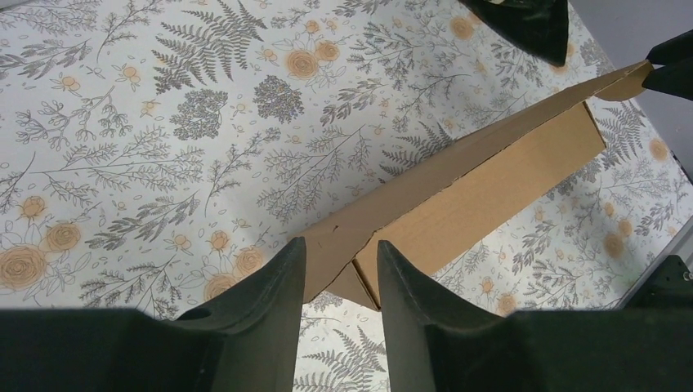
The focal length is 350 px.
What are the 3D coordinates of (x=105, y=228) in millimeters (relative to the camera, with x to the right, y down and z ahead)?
(-243, 28, 347)

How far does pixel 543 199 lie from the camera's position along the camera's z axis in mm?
512

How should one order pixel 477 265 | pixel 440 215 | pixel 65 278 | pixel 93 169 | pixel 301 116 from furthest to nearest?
pixel 477 265 > pixel 301 116 > pixel 93 169 > pixel 65 278 > pixel 440 215

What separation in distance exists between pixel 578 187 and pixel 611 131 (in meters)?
0.135

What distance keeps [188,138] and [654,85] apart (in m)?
0.427

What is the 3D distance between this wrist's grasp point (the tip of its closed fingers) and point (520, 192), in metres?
0.186

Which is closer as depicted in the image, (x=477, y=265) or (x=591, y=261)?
(x=477, y=265)

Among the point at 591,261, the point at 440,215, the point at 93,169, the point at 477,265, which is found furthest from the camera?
the point at 591,261

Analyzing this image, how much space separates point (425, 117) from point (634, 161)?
392mm

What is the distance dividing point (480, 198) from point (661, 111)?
58.9 centimetres

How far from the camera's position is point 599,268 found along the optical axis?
517 mm

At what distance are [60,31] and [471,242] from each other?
464 mm

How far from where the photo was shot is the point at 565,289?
491 millimetres

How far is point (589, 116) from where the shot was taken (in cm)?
30.7

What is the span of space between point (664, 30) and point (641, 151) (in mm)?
199

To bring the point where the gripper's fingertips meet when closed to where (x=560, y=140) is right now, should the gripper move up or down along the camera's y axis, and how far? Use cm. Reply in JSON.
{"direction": "up", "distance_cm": 6.8}

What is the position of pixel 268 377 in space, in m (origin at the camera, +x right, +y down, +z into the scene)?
(-0.017, 0.039, 0.076)

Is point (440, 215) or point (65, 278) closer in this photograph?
point (440, 215)

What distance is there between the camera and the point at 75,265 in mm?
334

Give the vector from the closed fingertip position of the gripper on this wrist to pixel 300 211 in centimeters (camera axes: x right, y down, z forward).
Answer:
(-5.3, -0.5, 25.7)

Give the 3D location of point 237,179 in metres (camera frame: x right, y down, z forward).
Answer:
(-0.124, -0.023, 0.393)

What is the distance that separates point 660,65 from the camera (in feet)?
0.907

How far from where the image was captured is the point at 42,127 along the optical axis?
0.349 m

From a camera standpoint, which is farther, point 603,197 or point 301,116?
point 603,197

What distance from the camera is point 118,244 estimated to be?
13.67 inches

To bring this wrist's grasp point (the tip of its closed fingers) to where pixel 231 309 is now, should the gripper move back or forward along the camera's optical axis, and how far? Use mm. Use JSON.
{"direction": "back", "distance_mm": 75}

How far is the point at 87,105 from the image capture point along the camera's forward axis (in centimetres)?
36.4
